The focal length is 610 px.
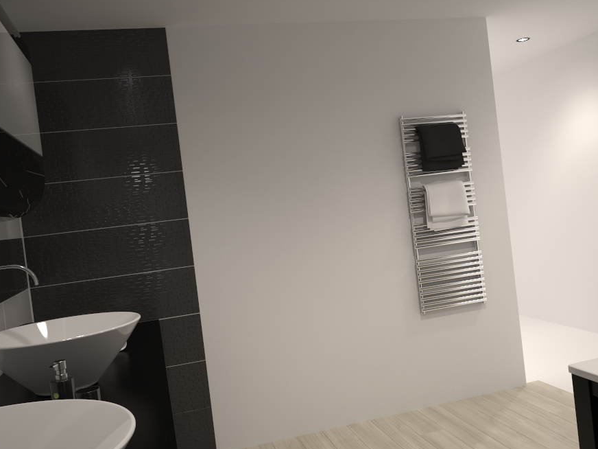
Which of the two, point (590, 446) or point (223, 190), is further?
point (223, 190)

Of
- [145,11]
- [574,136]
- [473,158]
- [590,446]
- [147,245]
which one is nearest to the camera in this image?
[590,446]

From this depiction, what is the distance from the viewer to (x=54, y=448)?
117 centimetres

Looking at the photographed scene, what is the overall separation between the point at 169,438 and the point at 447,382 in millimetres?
2810

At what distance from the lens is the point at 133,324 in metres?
2.18

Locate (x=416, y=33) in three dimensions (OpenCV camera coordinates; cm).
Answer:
(77, -125, 395)

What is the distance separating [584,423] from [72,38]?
10.4 ft

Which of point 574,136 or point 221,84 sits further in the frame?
point 574,136

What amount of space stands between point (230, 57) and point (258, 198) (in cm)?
86

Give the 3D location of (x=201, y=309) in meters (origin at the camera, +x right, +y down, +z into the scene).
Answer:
(-0.57, 0.50, 3.61)

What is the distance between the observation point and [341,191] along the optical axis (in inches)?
150

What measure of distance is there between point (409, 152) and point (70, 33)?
2.14m

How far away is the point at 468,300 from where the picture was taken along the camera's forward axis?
4.04m

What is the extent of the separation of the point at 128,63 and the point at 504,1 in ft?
7.64

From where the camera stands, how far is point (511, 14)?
4.08 meters

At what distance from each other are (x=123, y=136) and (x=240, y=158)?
26.8 inches

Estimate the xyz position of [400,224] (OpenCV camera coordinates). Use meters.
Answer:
(0.66, 0.00, 3.92)

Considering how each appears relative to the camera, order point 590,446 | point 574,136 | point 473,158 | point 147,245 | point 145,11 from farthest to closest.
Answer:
point 574,136, point 473,158, point 147,245, point 145,11, point 590,446

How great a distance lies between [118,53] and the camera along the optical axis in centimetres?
349

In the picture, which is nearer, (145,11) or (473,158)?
(145,11)

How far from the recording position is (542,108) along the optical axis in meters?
5.60

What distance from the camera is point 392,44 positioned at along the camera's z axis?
3.91 meters

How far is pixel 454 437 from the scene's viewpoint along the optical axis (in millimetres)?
3420
